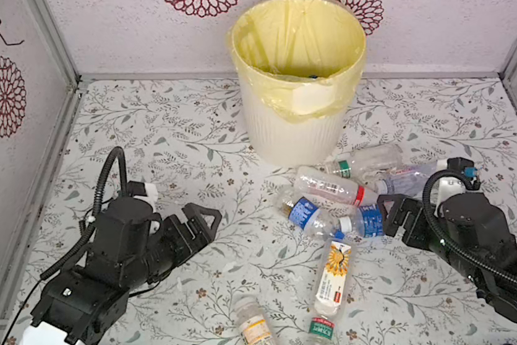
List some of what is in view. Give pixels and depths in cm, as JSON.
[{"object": "yellow plastic bin liner", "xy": [300, 56], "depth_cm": 107.9}, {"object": "white red-cap bottle", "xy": [333, 184], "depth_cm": 96.0}, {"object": "clear green-cap bottle", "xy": [381, 156], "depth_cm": 107.5}]
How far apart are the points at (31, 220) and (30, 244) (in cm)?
5.9
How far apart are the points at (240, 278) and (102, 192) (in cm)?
42.6
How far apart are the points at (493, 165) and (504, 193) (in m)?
0.071
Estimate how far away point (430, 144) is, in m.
1.098
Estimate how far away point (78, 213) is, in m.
0.979
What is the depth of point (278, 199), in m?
0.975
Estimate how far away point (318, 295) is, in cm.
81.1
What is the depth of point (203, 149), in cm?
108.9
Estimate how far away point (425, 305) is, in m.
0.864
